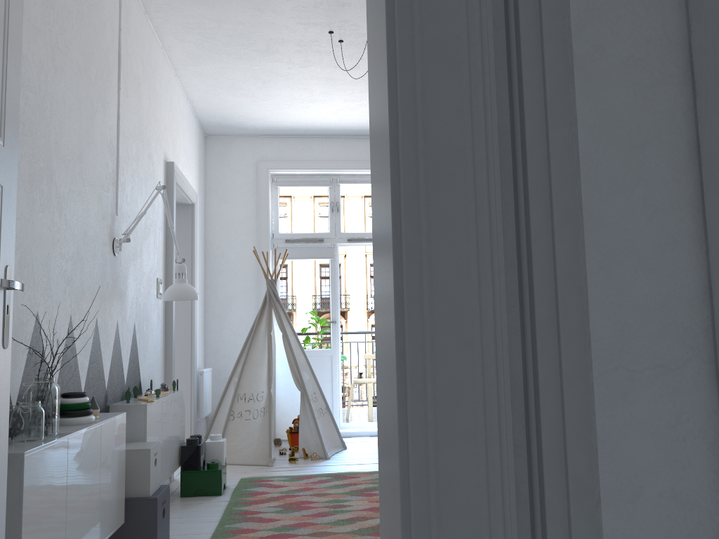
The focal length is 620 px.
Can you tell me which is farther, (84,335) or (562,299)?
(84,335)

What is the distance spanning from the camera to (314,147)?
613cm

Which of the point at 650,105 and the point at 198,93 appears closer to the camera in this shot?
the point at 650,105

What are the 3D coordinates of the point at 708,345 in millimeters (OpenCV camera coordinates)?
(372, 76, 664)

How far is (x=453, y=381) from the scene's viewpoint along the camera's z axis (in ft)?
2.12

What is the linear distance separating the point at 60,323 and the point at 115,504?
0.76 metres

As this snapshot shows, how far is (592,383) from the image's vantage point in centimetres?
65

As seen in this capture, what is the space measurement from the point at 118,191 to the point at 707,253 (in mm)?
2986

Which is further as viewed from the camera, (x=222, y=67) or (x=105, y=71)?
(x=222, y=67)

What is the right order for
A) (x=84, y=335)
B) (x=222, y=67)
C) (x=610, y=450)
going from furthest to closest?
(x=222, y=67) > (x=84, y=335) > (x=610, y=450)

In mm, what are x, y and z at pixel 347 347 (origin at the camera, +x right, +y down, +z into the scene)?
(-526, 3293, 28288)

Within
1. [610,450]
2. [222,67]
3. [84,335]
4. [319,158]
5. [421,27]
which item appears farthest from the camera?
[319,158]

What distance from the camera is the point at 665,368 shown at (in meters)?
0.66

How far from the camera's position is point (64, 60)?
8.13 ft

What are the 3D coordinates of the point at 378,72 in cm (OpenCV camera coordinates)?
(2, -25, 78)

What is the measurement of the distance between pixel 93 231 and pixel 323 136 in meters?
3.64

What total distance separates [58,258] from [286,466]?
2672 millimetres

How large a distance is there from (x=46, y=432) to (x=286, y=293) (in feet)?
13.7

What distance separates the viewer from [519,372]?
0.71 m

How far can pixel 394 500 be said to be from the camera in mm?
693

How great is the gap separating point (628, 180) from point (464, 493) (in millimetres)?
378

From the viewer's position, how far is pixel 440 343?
25.6 inches

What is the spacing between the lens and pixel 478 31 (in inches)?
27.1
